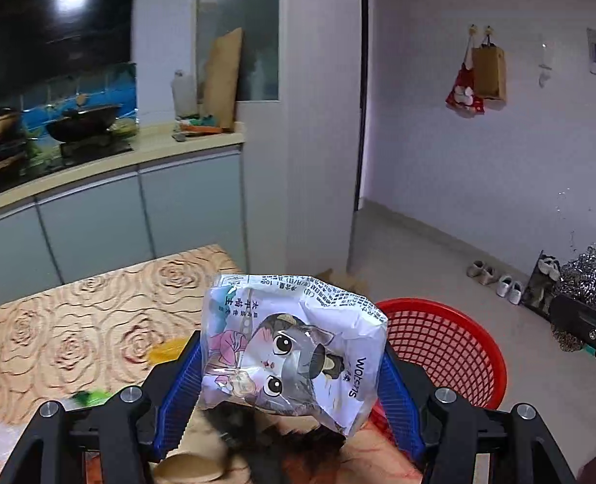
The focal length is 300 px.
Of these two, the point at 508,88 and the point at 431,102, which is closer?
the point at 508,88

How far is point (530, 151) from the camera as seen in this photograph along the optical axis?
4.237ft

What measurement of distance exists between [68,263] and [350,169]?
1033mm

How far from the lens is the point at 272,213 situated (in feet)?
3.32

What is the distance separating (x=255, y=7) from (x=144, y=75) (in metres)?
0.70

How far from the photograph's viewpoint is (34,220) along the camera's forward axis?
25.81 inches

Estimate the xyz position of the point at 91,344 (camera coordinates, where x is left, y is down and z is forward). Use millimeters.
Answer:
(243, 117, 276)

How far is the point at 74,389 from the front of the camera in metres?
0.22

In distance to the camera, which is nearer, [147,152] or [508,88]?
[147,152]

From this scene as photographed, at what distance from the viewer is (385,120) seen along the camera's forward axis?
2.10 meters

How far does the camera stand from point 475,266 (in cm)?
160.0

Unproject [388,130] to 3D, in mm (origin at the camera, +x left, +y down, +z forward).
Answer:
(-691, -856, 2098)

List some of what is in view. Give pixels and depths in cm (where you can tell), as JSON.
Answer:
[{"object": "rose-patterned orange cloth", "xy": [43, 343], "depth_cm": 26.0}, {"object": "paper cup", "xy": [189, 464], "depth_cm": 15.1}, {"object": "crumpled white snack bag", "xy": [293, 345], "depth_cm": 10.1}, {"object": "red basket", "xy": [446, 348], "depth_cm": 37.3}, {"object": "steel wool", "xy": [585, 280]}]

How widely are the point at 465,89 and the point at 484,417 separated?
6.300ft

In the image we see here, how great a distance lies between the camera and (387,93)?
1.98 metres

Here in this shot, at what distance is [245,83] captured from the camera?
3.078ft

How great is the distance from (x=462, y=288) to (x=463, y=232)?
503 mm

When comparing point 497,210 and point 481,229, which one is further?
point 481,229
